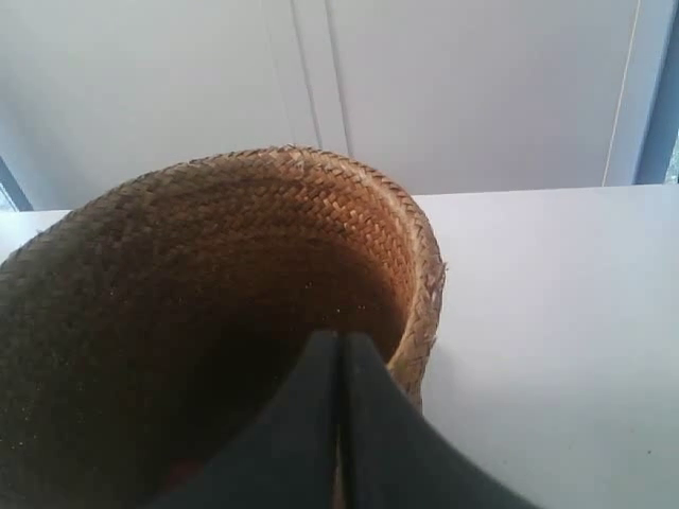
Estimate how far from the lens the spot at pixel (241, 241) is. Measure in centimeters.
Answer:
approximately 40.2 cm
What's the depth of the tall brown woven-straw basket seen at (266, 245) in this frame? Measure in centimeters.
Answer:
approximately 40.3 cm
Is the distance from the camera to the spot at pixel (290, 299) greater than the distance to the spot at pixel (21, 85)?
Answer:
no
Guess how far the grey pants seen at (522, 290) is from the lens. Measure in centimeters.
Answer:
not in frame
